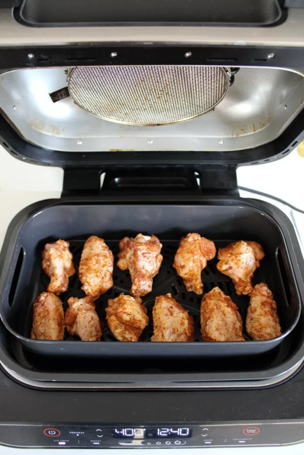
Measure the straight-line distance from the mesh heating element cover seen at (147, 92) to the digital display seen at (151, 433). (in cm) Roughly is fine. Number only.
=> 40
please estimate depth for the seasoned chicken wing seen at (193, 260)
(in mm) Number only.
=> 699
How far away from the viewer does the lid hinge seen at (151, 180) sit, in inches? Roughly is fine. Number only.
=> 30
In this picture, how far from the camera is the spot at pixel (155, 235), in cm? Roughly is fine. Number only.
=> 75
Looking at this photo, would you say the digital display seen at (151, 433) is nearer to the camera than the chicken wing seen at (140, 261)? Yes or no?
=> Yes
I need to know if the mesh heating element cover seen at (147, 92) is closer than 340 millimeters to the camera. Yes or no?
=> No
